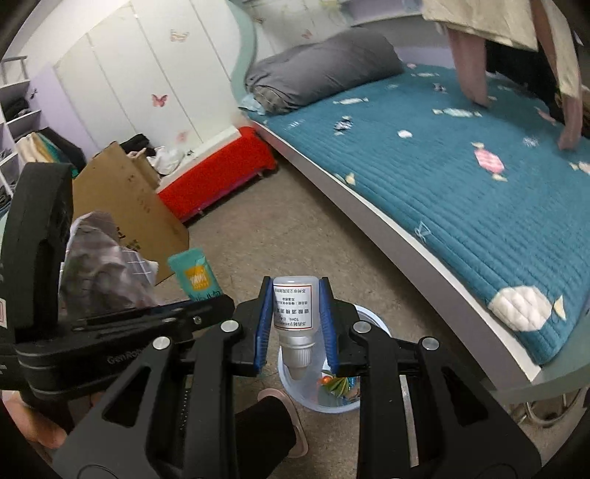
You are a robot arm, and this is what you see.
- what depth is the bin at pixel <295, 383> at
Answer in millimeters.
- 415 mm.
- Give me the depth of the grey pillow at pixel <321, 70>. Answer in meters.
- 0.940 m.
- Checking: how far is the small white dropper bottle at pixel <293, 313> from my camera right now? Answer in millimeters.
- 105 mm.
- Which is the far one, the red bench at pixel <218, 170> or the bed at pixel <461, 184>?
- The red bench.
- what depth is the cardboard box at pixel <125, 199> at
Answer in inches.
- 35.6 in.
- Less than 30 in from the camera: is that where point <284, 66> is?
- No.
